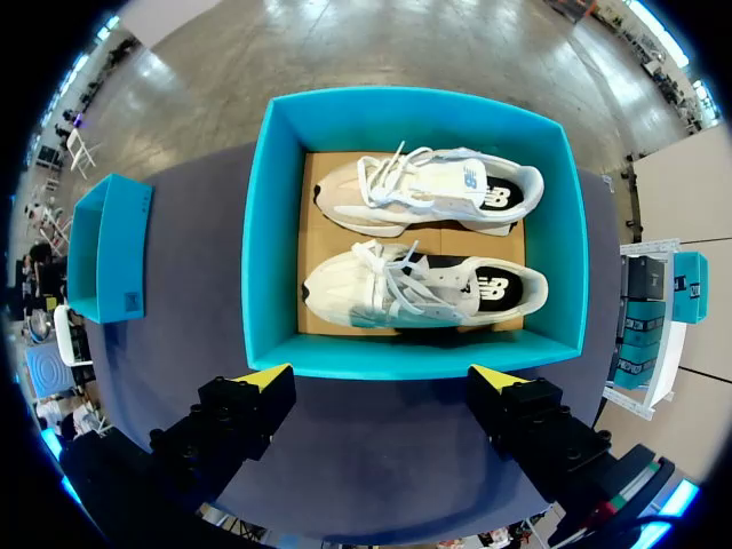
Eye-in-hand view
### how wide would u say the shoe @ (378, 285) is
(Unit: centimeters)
About 7.7 cm across.

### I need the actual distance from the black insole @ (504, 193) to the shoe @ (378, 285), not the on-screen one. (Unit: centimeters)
I get 21.8 cm.

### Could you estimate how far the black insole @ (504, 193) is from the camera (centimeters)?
It's 28.7 cm away.

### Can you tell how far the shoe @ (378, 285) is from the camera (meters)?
Estimated at 0.252 m.

